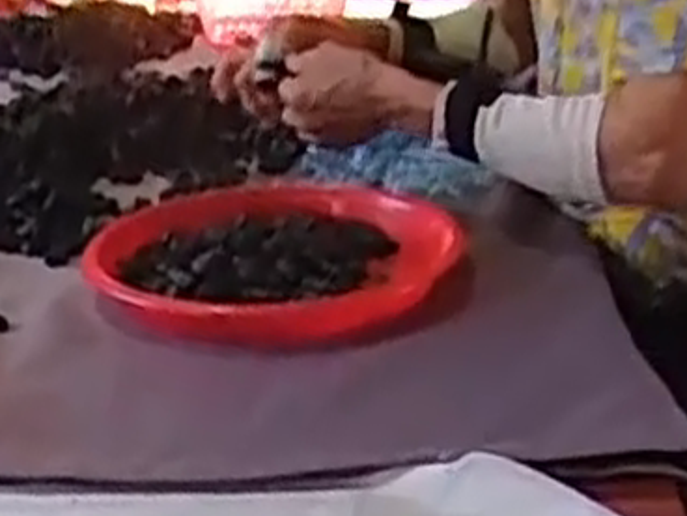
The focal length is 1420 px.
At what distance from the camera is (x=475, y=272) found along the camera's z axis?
0.833m

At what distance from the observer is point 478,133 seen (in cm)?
80.3

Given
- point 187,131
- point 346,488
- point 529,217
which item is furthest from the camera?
point 187,131

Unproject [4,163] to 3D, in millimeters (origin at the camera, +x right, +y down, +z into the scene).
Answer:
(-239, -67, 1014)

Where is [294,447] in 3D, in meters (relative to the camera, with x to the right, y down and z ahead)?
(-0.024, 0.093, 0.697)

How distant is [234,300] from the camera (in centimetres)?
79.9

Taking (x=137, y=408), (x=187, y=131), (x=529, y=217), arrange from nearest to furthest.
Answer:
(x=137, y=408), (x=529, y=217), (x=187, y=131)

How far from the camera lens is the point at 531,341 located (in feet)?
2.531

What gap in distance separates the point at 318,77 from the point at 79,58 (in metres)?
0.400

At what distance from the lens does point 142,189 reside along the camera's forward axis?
39.71 inches

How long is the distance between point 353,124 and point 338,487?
28.4 cm

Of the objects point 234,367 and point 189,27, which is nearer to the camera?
point 234,367

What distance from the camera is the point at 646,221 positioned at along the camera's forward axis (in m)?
0.837

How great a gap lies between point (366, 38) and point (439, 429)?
283mm

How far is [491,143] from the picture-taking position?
2.629 ft

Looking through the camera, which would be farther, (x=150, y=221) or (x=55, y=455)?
(x=150, y=221)

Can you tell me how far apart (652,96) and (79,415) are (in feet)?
1.133

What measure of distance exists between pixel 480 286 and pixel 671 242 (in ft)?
0.389

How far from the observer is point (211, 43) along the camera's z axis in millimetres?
1248

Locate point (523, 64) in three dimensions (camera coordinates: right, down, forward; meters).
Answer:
(0.120, -0.129, 0.940)

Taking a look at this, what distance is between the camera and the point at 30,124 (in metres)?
1.058

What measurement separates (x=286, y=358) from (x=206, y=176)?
0.803 ft
